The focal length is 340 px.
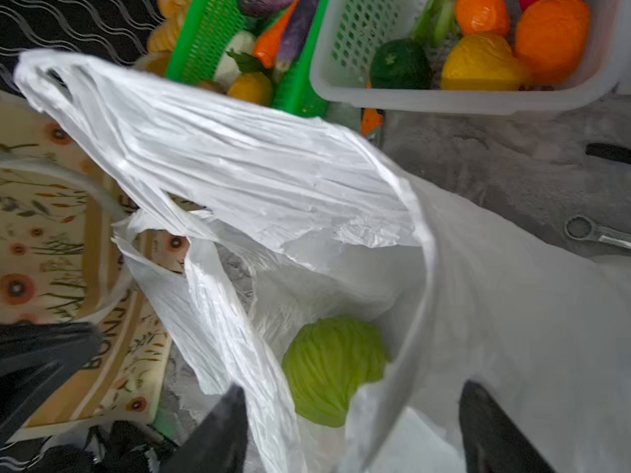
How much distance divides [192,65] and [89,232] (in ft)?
0.873

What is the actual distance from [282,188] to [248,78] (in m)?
0.360

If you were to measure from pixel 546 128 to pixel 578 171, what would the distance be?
4.8 centimetres

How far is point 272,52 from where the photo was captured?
0.493m

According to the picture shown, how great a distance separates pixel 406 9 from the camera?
0.395 m

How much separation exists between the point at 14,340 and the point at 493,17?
0.405 metres

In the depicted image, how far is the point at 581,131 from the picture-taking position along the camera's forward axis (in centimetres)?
27.9

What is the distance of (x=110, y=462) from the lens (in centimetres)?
47.7

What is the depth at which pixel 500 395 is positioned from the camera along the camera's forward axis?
17.8 centimetres

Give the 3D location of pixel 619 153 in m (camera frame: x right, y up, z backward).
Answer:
(0.259, 0.066, -0.257)

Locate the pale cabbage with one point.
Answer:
(333, 368)

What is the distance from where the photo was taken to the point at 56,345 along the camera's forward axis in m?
0.200

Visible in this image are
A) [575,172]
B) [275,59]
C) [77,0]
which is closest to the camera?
[575,172]

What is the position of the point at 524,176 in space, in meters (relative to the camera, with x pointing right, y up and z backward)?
(0.201, 0.054, -0.302)

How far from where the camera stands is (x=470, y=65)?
270mm

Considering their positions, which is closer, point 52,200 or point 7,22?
point 52,200

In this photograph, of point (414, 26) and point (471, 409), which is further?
point (414, 26)

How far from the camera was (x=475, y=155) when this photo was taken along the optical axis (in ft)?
1.089
